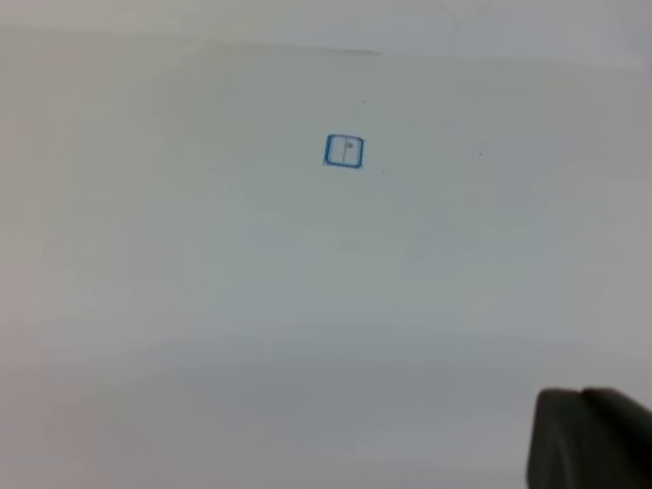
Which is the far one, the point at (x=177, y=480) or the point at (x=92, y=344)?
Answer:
point at (x=92, y=344)
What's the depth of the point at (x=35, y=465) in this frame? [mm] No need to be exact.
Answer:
237
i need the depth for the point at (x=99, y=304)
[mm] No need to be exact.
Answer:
296
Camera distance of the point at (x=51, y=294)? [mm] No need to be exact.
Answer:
295
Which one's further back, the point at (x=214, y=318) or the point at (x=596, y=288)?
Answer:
point at (x=596, y=288)
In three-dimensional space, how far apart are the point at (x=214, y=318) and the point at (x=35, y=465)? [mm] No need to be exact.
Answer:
95
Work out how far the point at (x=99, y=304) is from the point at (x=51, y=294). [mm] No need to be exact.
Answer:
21
